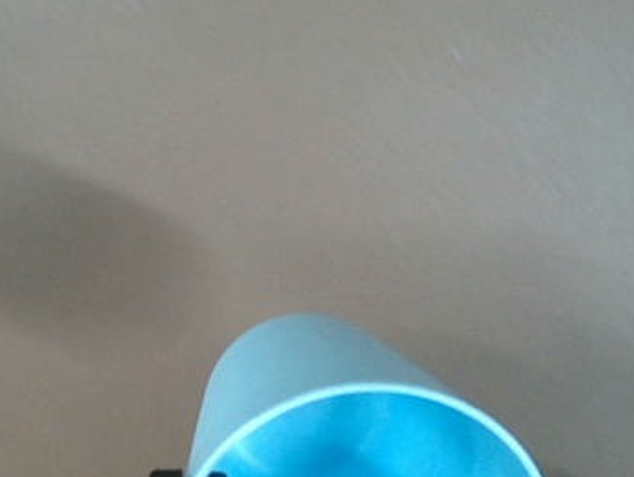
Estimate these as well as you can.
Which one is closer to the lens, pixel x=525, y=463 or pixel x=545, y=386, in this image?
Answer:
Pixel x=525, y=463.
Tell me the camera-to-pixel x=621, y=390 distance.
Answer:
372 mm.
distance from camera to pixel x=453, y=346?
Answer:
358 mm.
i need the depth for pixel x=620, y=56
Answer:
337 mm.
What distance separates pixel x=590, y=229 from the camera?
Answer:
353 mm.
